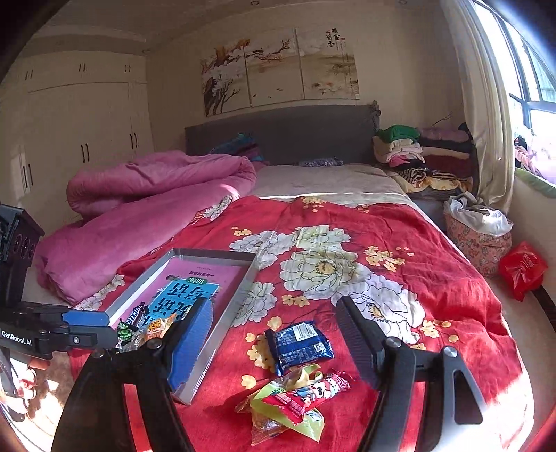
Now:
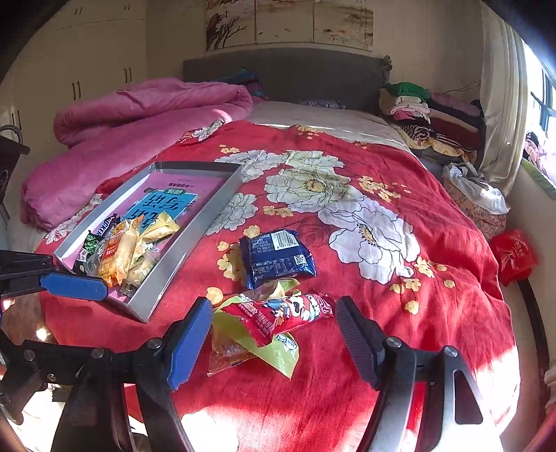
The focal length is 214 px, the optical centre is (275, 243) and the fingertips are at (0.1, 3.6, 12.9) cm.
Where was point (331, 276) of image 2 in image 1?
[347, 356]
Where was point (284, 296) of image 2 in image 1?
[308, 381]
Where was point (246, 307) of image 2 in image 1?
[281, 397]
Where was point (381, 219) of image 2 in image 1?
[388, 294]
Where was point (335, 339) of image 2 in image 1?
[353, 407]
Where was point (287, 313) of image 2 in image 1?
[313, 397]
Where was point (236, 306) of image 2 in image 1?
[273, 397]
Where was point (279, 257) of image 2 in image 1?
[302, 347]
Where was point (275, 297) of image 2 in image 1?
[302, 384]
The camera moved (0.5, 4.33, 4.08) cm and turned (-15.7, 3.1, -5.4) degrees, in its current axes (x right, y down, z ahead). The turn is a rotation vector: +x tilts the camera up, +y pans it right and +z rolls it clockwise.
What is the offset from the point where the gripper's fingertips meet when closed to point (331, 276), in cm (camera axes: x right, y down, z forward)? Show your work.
In image 1: (347, 356)
Lens distortion: too large to triangulate
Estimated depth ≈ 21.8 cm
Right of the camera ≈ 5.9 cm
Down from the camera ≈ 3.5 cm
Offset = (right, down, depth) − fingertips = (5.9, 3.5, 21.8) − (0.1, 3.6, 12.9) = (5.8, -0.1, 8.9) cm
If I closed now, would that point be between the fingertips? no
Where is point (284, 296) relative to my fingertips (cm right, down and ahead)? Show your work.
In image 1: (308, 381)
Lens distortion: too large to triangulate
Estimated depth ≈ 18.6 cm
Right of the camera = (x − centre x) × depth ÷ focal length = (284 − 275) × 18.6 ÷ 214 = 0.8 cm
Down from the camera = (y − centre y) × depth ÷ focal length = (296 − 243) × 18.6 ÷ 214 = 4.6 cm
Offset = (right, down, depth) − fingertips = (0.8, 4.6, 18.6) − (0.1, 3.6, 12.9) = (0.7, 1.0, 5.7) cm
If I closed now, would that point be between the fingertips? no
